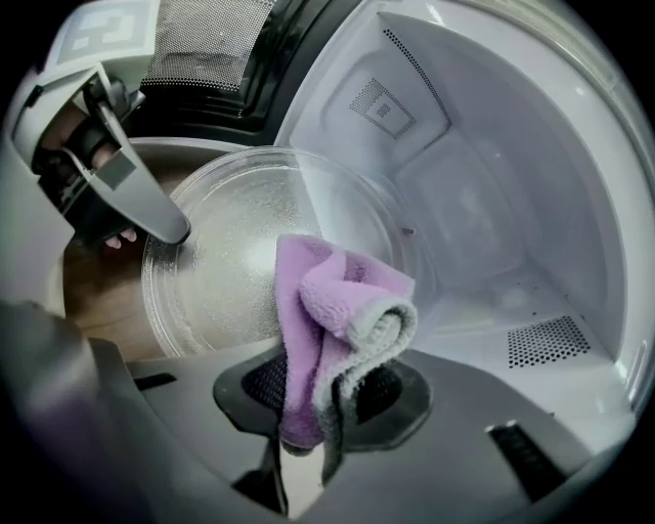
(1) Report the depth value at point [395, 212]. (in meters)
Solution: Around 0.263 metres.
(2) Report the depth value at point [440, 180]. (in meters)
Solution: Around 0.253 metres.
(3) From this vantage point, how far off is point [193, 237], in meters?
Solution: Around 0.109 metres.
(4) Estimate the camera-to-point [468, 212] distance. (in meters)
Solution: Around 0.224 metres.
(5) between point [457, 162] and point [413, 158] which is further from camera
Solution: Point [413, 158].
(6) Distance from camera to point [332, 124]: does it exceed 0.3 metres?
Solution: No.
